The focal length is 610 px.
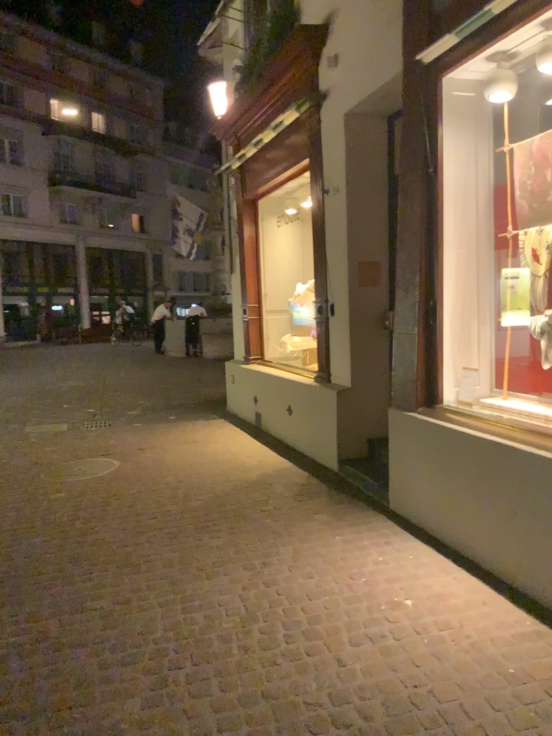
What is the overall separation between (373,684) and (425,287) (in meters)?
2.35

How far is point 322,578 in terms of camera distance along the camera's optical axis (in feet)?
10.4

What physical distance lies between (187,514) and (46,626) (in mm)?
1453

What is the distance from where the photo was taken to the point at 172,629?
2793 mm

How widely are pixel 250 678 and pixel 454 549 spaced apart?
153 centimetres

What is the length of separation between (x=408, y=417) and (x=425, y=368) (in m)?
0.34

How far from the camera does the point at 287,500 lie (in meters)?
4.45

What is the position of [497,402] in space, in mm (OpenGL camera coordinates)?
(1307, -250, -3566)

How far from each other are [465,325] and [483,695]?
2197 millimetres

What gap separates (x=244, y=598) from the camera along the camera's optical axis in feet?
9.94

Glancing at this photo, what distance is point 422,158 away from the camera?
3742mm

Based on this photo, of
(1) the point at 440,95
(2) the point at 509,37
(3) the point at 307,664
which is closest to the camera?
(3) the point at 307,664

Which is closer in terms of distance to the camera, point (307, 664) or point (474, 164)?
point (307, 664)

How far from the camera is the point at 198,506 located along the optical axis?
443 cm

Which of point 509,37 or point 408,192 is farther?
point 408,192

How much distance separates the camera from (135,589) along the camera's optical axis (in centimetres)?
320

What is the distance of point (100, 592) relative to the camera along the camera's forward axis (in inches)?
126

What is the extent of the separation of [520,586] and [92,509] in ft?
9.75

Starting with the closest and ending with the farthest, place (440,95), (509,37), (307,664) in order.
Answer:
(307,664) < (509,37) < (440,95)

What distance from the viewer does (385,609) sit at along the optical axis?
282cm

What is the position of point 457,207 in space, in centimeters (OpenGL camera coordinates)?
(113, 95, -376)

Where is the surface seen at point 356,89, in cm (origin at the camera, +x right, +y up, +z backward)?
(61, 203, -454)
